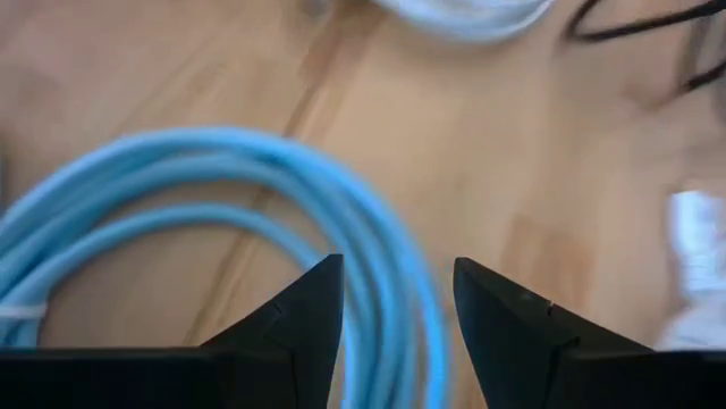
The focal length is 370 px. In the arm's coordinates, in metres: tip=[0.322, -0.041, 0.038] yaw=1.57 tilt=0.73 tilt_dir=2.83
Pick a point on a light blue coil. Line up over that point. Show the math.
Light blue coil: pixel (227, 216)
Going straight down, the gripper lands at: (370, 287)
Offset right in the image ≈ -0.055 m
Offset up in the image ≈ 0.024 m
Image right, in the arm's axes = (cos(yaw), sin(yaw)) = (cos(1.57), sin(1.57)) = (0.001, 1.000)
Image up, in the arm's axes = (-sin(yaw), cos(yaw)) = (-1.000, 0.001)
Move = offset right × image right + offset up × image up = -0.055 × (0.001, 1.000) + 0.024 × (-1.000, 0.001) = (-0.024, -0.055) m
New position = tip + move = (0.322, -0.041) + (-0.024, -0.055) = (0.298, -0.096) m
Length of the move = √((-0.024)² + (-0.055)²) = 0.060 m
Lined up to begin with (within 0.02 m)? 0.060 ≥ 0.02, so no
